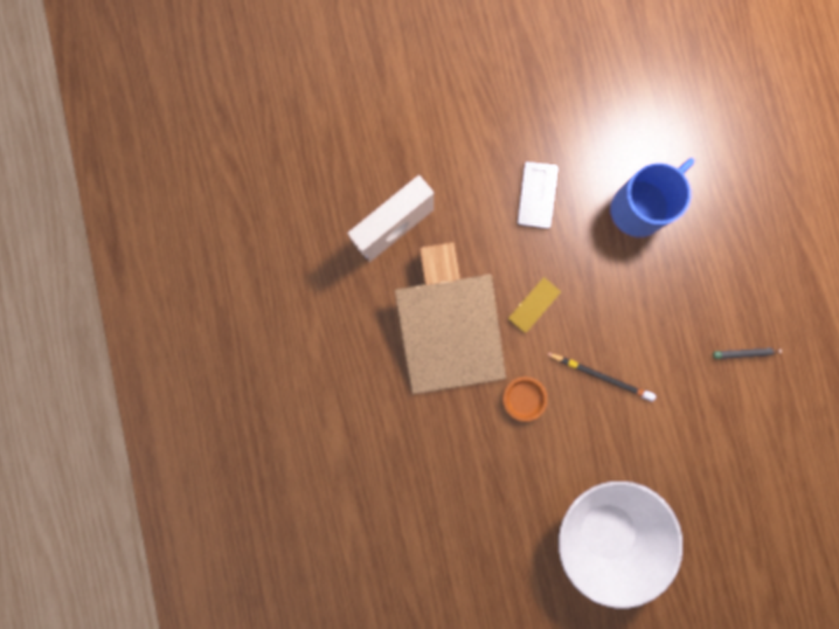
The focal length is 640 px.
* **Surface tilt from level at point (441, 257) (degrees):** 0
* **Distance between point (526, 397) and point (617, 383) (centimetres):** 12
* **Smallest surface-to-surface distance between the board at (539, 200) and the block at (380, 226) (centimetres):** 11
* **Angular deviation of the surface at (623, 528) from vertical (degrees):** 89
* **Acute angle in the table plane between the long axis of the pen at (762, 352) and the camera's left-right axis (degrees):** 4
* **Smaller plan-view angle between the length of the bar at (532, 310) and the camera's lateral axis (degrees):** 49
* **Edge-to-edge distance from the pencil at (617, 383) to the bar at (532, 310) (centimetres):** 4
